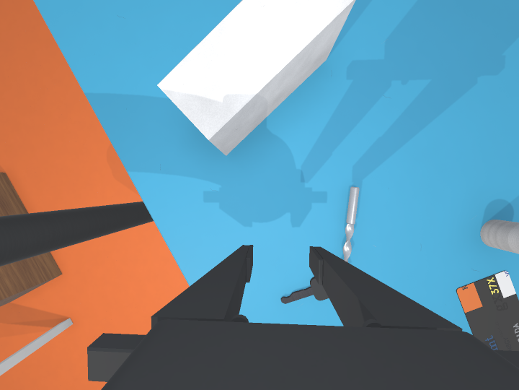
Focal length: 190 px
- The card on the left side of the tool? Yes or no?
- No
- Across and up/down, how far is the drill bit from where the TCP is pointing (cm)?
- Just 7.1 cm right and 1.6 cm up.
- Compute the lateral displacement of the block from the center of the fingertips. [cm]
- Should be 1.9 cm left.
- How much should the hand move in the plane normal to the approach direction to point right at the key (cm)?
- 3.1 cm right and 5.8 cm down, roughly.
